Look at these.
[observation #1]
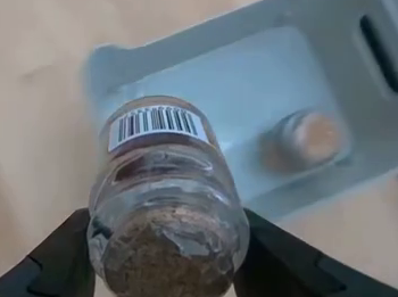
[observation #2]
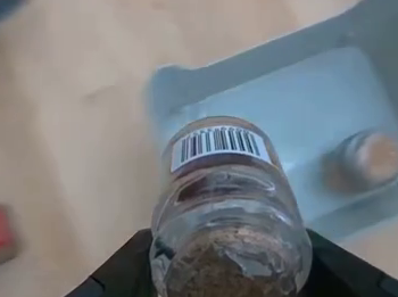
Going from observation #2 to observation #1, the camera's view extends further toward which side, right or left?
right
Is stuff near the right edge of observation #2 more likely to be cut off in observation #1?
no
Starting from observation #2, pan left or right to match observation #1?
right
